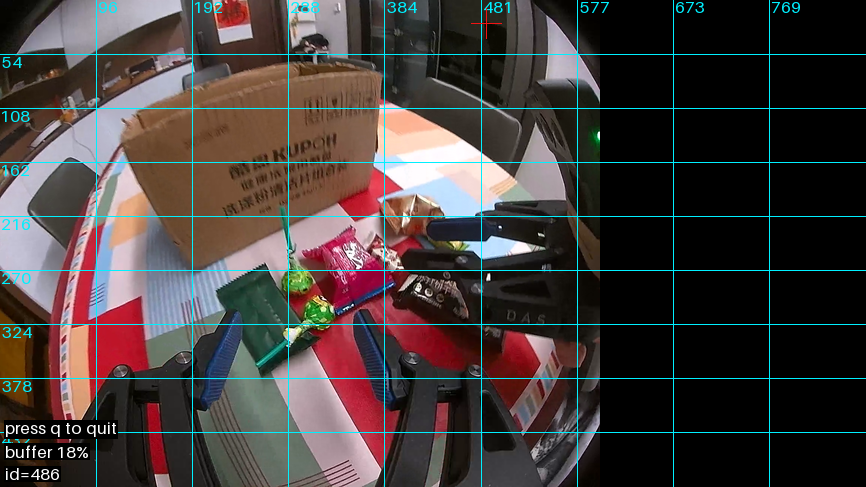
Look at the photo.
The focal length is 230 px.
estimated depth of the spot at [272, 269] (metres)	0.219
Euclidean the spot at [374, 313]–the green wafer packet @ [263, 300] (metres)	0.095
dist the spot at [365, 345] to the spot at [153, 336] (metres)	0.195
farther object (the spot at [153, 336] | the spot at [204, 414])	spot at [153, 336]
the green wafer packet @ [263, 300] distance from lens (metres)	0.190
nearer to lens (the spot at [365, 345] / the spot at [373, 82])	spot at [365, 345]
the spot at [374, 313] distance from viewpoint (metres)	0.183
